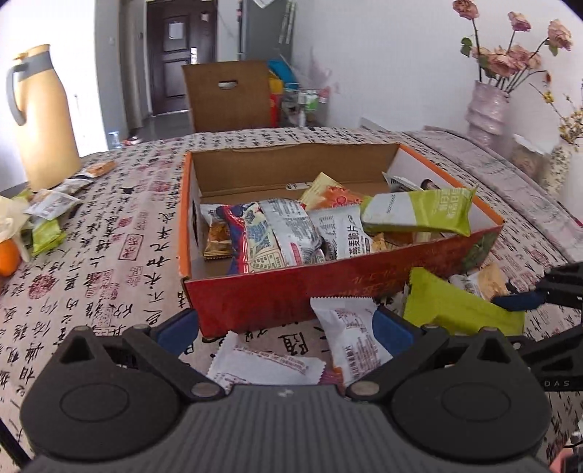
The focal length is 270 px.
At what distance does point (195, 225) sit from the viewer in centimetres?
25.1

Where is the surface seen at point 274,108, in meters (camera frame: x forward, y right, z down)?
(1.738, -0.085, -0.943)

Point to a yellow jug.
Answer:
(44,120)

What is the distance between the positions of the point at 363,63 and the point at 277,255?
1668 millimetres

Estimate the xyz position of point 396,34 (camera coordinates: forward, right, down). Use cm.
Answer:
(99.4, 56.0, -106.5)

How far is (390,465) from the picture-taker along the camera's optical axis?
3.4cm

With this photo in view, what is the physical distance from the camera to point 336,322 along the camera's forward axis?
0.177 m

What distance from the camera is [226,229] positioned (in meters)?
0.283

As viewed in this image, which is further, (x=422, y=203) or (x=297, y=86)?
(x=297, y=86)

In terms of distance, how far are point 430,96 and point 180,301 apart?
1.235 m

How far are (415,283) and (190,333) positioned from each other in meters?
0.173

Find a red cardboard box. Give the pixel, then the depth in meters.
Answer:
(292, 291), 0.184 meters

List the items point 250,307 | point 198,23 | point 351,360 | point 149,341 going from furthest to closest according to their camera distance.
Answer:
point 198,23 → point 250,307 → point 351,360 → point 149,341

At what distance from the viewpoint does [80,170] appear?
1.449 ft

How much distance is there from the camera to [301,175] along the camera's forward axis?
0.381 metres

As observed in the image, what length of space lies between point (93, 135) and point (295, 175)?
264.8 centimetres

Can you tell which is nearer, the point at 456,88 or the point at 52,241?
the point at 52,241

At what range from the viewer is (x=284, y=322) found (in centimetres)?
21.2

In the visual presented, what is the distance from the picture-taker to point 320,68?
190.6 cm
